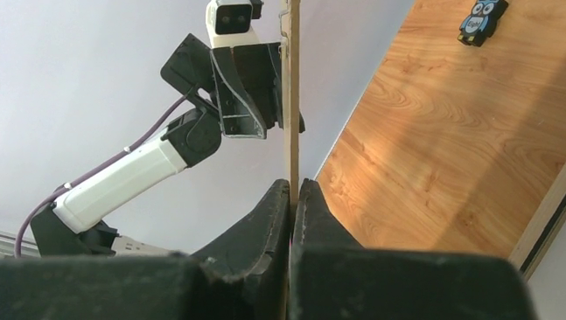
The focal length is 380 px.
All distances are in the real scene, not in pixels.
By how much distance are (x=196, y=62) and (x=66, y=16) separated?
16.42 inches

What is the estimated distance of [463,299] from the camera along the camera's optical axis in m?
0.031

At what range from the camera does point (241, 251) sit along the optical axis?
0.079 meters

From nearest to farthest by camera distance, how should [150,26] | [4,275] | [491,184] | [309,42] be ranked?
[4,275]
[491,184]
[150,26]
[309,42]

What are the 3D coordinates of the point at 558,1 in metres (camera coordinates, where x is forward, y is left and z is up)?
(0.422, -0.335, 0.192)

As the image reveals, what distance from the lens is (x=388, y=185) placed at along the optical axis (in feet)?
1.955

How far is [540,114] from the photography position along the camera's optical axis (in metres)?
0.393

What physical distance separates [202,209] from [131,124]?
0.864 feet

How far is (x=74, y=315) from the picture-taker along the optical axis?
0.033 meters

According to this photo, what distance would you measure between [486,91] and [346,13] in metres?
0.425

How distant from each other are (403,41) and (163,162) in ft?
1.674

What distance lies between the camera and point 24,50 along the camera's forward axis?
741mm

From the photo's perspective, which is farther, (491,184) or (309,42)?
(309,42)

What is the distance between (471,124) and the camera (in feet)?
1.576

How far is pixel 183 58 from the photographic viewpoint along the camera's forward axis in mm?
482

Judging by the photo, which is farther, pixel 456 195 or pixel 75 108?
pixel 75 108

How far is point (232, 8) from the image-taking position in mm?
415

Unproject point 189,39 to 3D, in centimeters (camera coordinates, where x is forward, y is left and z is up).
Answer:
(48.2, 11.9, 15.4)

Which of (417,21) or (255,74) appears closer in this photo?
(255,74)

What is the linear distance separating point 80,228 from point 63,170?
0.380 meters

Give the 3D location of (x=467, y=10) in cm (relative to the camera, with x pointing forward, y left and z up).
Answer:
(57.4, -29.8, 24.0)

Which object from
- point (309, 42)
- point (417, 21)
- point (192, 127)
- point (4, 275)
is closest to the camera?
point (4, 275)

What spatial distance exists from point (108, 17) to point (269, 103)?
1.638 feet
